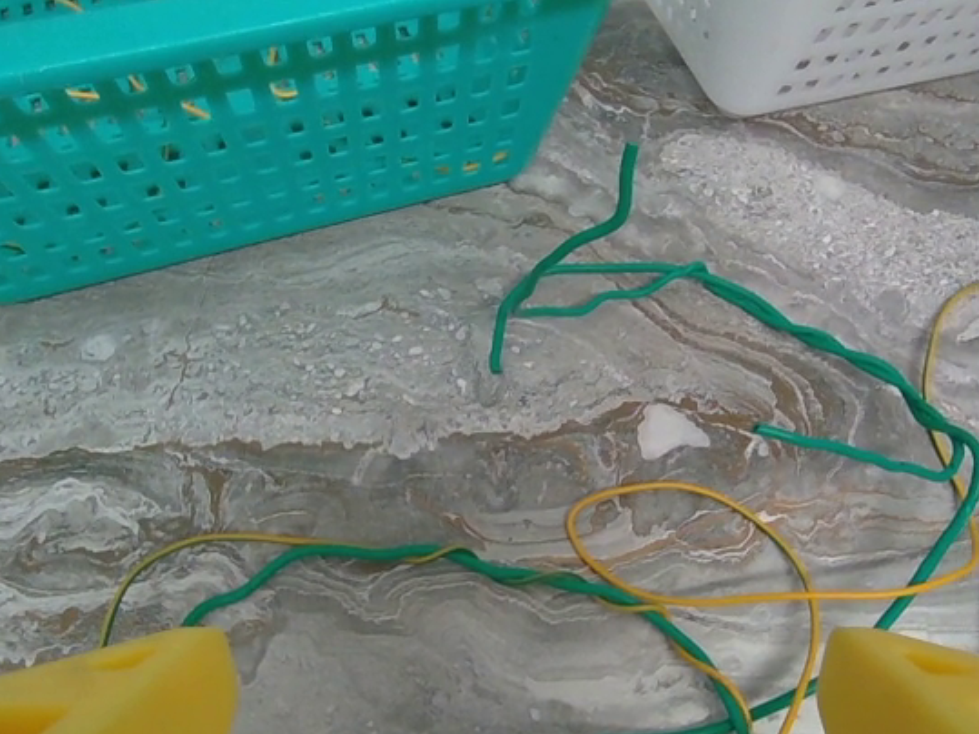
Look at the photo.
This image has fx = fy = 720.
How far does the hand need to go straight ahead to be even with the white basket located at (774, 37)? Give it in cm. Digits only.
19.3
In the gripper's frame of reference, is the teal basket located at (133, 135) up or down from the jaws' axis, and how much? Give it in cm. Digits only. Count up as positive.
5.6
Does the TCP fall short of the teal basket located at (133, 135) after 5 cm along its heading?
yes
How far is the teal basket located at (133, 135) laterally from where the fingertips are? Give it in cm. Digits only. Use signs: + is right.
-9.3
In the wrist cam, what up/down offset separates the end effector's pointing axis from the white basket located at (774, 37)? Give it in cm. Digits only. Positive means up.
7.9
